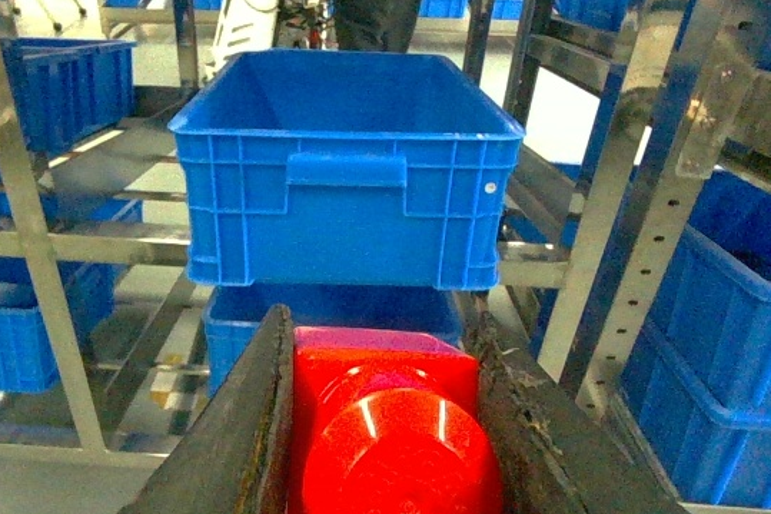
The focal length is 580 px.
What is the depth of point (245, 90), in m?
0.814
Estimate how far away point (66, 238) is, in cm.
69.2
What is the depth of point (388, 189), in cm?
52.4
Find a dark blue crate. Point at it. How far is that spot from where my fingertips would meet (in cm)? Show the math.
Where the fingertips would meet: at (372, 335), depth ~ 10.1 cm
Dark blue crate: at (339, 166), depth ~ 50.0 cm
Forward = object depth - fingertip depth = 50.0 - 10.1 = 39.9 cm
Right of the fingertips ~ 0.7 cm
Down from the fingertips ~ -5.7 cm
Straight-line distance = sqrt(forward**2 + right**2 + down**2) = sqrt(39.9**2 + 0.7**2 + (-5.7)**2) = 40.3 cm
